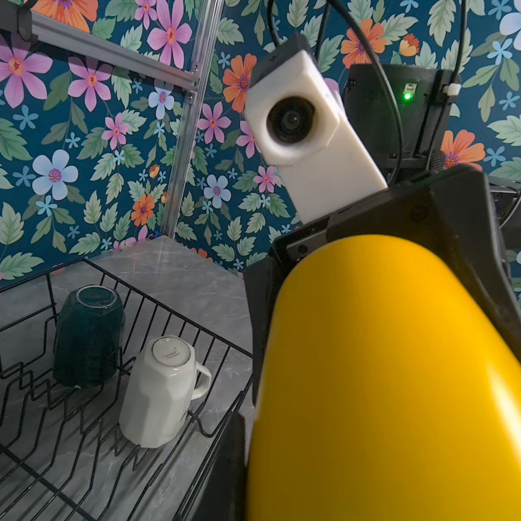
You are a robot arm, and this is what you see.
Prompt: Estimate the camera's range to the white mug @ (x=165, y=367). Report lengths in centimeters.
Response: 33 centimeters

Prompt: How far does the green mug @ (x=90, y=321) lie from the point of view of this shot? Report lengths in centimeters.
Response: 36 centimeters

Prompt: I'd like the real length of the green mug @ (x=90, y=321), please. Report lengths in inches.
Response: 5 inches

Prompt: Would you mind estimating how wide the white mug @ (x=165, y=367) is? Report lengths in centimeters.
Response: 8 centimeters

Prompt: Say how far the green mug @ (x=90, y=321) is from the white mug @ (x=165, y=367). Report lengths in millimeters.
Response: 118 millimeters

